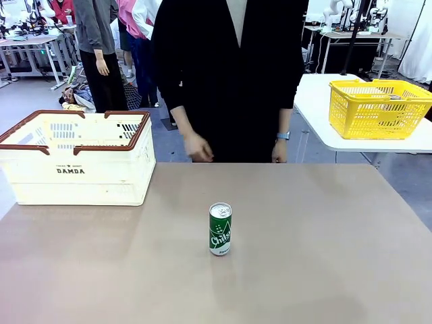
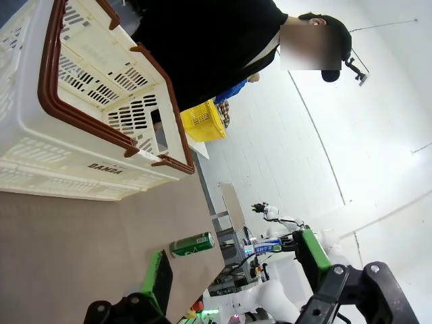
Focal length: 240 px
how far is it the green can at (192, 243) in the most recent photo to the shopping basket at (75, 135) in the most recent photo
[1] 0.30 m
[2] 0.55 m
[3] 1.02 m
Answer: 2
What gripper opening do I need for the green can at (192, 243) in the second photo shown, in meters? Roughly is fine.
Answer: 0.05 m
